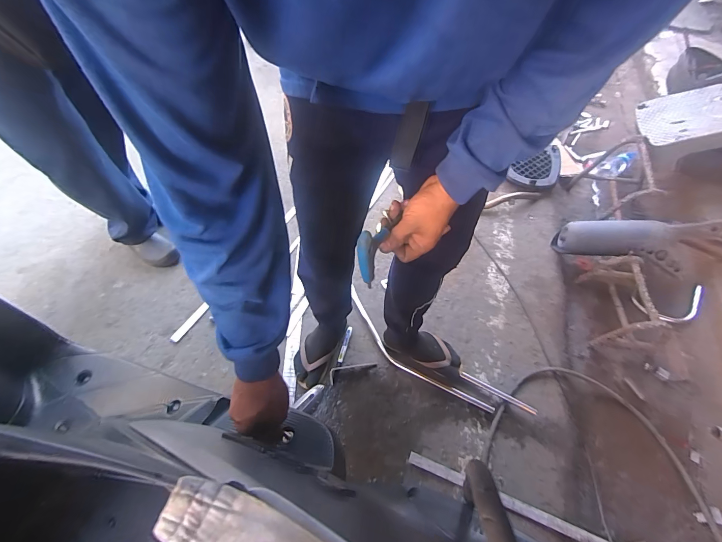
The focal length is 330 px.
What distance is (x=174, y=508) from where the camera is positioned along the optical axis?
0.227 meters

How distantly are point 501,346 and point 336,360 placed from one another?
50.8 cm

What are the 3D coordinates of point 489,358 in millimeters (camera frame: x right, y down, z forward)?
(385, 263, 984)

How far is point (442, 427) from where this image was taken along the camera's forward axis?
0.871 m

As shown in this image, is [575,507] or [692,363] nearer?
[575,507]

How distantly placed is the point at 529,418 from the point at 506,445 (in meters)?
0.097

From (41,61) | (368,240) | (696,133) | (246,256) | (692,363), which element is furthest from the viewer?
(696,133)

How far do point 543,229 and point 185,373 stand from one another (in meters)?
1.375

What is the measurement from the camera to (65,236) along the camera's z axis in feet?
3.922

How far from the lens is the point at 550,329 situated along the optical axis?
107.3 centimetres

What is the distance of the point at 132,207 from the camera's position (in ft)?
3.306

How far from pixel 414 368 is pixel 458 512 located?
44.9cm

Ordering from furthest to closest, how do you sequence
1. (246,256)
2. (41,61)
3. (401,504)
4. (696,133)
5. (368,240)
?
(696,133), (41,61), (401,504), (368,240), (246,256)

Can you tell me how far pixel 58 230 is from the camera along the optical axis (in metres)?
1.220

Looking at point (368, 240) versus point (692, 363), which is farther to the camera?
point (692, 363)

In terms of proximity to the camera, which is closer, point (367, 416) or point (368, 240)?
point (368, 240)

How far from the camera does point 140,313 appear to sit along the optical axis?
1.020 metres

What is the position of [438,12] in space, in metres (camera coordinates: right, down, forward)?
(0.053, -0.175, 0.222)

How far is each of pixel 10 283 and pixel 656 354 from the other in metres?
2.115

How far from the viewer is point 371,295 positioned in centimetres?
112.1

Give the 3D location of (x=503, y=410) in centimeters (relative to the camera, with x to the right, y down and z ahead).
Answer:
(38.4, 37.6, 88.6)

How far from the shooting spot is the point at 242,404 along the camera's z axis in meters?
0.405

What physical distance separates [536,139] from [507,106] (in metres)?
0.058
